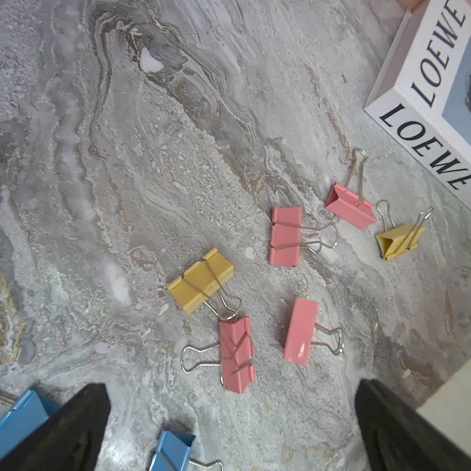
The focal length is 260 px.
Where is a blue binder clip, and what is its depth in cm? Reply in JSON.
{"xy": [30, 411], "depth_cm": 16.9}
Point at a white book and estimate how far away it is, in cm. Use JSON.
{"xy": [457, 102], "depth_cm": 29.1}
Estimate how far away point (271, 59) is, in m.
0.27
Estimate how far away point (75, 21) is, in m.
0.21
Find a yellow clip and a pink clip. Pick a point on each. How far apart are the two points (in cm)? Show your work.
Yellow clip: at (205, 277), depth ≈ 20.9 cm
Pink clip: at (237, 349), depth ≈ 20.2 cm
Gap in the image plane ≈ 5.6 cm
Depth gap = 20.9 - 20.2 = 0.7 cm
Distance = √(gap in the image plane² + depth gap²) = √(5.6² + 0.7²) = 5.6 cm
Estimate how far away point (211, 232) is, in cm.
23.0
